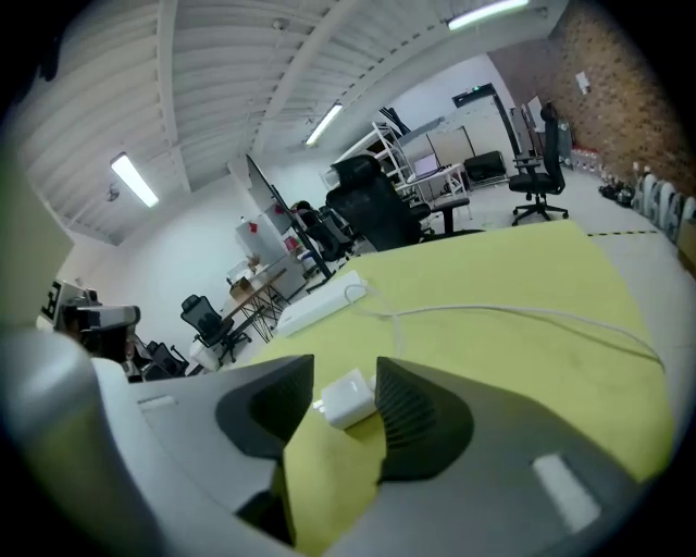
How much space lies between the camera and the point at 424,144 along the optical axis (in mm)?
3092

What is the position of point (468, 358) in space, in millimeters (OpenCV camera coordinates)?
(121, 82, 131)

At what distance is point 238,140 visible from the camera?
2.07 metres

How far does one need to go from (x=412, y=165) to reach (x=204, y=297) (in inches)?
210.20

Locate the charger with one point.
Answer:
(349, 397)

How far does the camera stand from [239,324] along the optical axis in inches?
105.71

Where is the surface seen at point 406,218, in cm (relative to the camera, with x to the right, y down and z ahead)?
(37.7, -36.1, 96.4)

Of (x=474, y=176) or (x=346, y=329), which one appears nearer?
(x=346, y=329)

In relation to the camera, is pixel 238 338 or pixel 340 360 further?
pixel 238 338

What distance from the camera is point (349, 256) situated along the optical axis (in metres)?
2.44

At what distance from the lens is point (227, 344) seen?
7.282 feet

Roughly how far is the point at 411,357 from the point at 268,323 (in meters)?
2.65

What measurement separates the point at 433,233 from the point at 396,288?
2.14 meters

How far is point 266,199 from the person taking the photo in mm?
1498

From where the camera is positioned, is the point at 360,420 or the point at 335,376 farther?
the point at 335,376

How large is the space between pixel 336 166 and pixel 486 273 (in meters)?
0.82

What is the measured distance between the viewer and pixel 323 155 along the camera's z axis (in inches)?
149.34

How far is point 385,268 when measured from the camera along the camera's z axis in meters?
0.38
